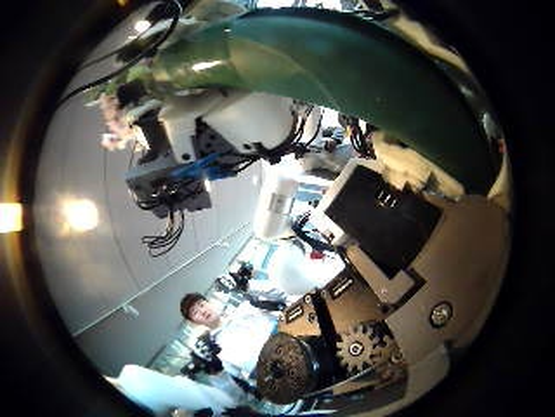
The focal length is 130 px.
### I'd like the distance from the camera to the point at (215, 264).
242.4 cm.

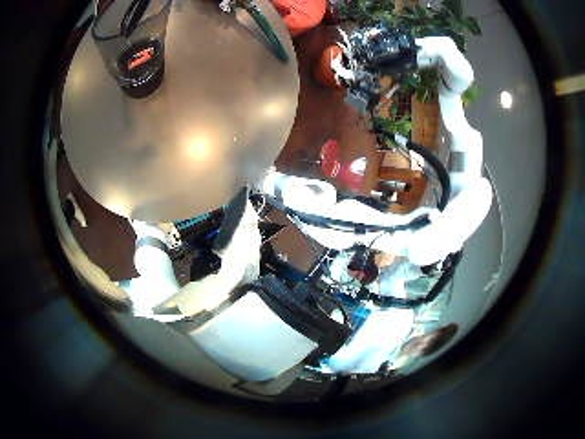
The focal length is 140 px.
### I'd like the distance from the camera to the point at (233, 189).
40.1 cm.

